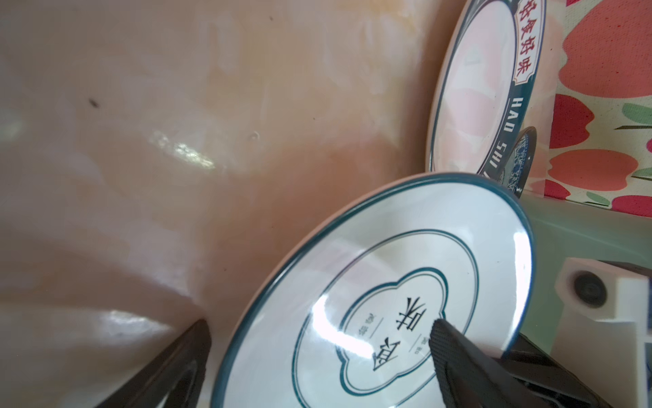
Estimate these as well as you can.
> Along the viewing direction, how far away is the clover emblem located at (x=388, y=287)?
A: 0.172m B: 0.106m C: 0.280m
B
> Along the viewing direction, how far away is the point at (x=201, y=344)?
A: 0.087m B: 0.044m
A
> Along the viewing direction, how far away is the point at (x=452, y=31)?
A: 0.451m B: 0.143m C: 0.254m
B
